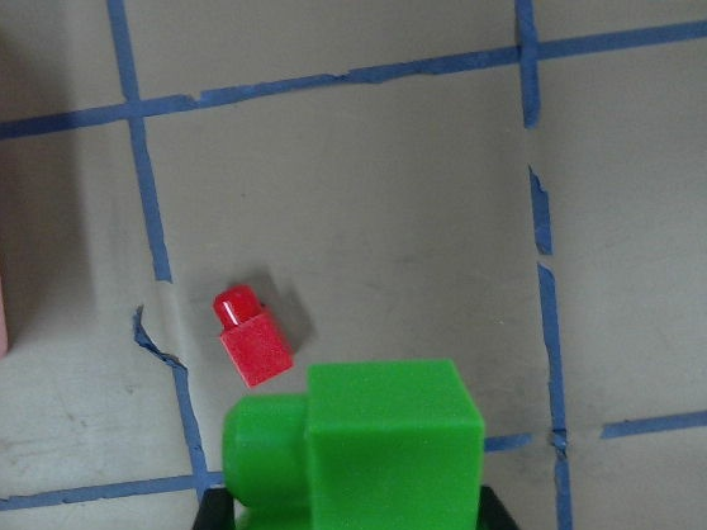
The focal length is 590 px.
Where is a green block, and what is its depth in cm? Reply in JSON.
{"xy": [356, 474], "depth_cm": 12.8}
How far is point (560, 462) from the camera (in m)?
0.389
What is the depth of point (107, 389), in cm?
38.4
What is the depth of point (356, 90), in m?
0.351
